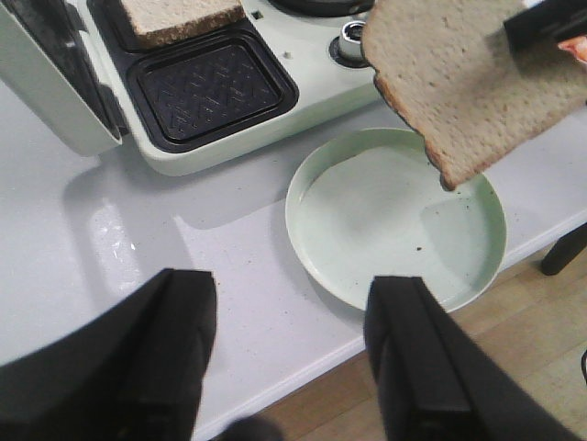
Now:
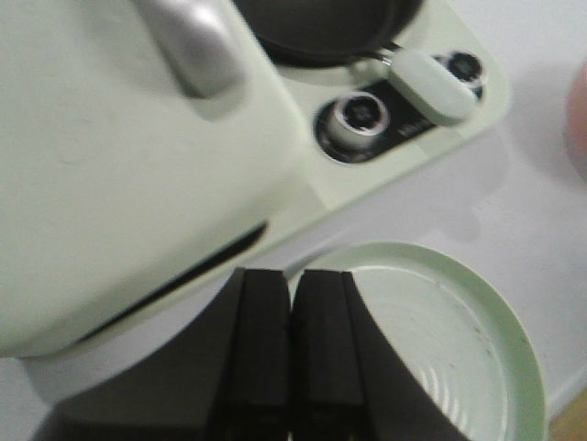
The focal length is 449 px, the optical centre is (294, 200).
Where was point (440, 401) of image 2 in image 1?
[425, 233]
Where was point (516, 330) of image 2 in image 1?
[486, 184]
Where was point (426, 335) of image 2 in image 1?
[416, 194]
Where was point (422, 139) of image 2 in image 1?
hidden
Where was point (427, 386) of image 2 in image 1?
[415, 223]
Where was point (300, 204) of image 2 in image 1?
[316, 92]
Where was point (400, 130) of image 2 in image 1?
hidden
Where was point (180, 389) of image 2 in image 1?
on the gripper
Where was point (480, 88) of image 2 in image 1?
hidden
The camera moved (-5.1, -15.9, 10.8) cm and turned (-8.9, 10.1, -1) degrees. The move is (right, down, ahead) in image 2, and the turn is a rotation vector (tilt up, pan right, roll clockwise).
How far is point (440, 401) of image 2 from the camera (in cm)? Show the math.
Same point in image 1: (425, 233)
Lens distortion: small
Without the rotation = (425, 233) rotated by (8.9, -10.1, 1) degrees = (342, 165)
Shift in y = 165 - 401 = -236 px
Pixels from centre = 165 - 200 = -35 px
Depth = (focal length * move down - pixels from centre * move ahead) / shift = (449 * (-15.9) - (-35) * 10.8) / (-236) = (-7139.1 - (-378)) / (-236) = -6761.1 / (-236) = 28.6 cm
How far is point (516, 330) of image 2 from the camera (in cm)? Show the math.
Same point in image 1: (486, 184)
Lens distortion: small
Without the rotation = (486, 184) rotated by (8.9, -10.1, 1) degrees = (401, 119)
Shift in y = 119 - 330 = -211 px
Pixels from centre = 119 - 200 = -81 px
Depth = (focal length * move down - pixels from centre * move ahead) / shift = (449 * (-15.9) - (-81) * 10.8) / (-211) = (-7139.1 - (-874.8)) / (-211) = -6264.3 / (-211) = 29.7 cm
